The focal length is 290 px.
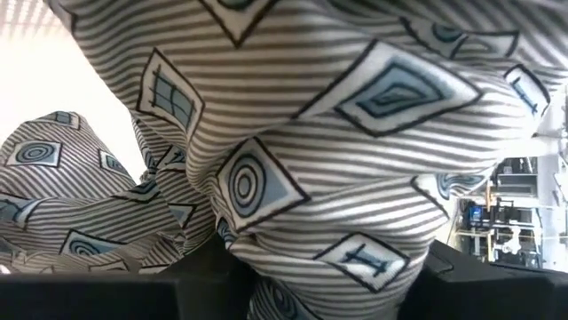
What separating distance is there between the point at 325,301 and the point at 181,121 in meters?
0.053

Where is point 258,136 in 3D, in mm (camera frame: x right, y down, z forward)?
(-6, -6, 60)

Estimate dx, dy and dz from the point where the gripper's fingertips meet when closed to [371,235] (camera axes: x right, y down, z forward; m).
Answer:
(0.007, -0.005, -0.052)

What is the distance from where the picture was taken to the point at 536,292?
0.037 meters

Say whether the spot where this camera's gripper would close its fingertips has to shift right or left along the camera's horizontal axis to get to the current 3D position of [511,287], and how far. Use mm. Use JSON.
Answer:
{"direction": "right", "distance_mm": 22}

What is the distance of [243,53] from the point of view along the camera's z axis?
0.053m

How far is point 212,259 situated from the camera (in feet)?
0.210

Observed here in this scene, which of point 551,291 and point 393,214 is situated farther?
point 393,214

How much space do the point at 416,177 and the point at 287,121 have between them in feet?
0.095

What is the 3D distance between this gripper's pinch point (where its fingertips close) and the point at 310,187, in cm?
5.5

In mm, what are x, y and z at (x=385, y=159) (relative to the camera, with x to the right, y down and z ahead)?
(20, -1, 57)

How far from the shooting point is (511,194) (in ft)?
11.981

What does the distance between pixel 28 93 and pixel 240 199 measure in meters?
0.296

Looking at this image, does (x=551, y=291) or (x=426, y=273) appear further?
(x=426, y=273)

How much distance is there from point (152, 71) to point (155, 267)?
2.98 inches

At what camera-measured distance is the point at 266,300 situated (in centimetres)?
7.0

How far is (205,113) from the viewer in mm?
63

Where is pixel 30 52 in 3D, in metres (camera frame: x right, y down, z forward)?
(-0.228, -0.098, 0.254)

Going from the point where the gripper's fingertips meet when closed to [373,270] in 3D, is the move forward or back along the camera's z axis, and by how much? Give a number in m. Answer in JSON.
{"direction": "back", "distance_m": 0.051}

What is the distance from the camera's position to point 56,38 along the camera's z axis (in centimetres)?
26.9

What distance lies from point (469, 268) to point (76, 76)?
34.8 centimetres

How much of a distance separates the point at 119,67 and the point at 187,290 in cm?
5.8

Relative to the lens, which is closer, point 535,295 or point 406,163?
point 535,295

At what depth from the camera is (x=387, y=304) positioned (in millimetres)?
62

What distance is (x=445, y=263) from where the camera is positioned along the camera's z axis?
0.204 feet
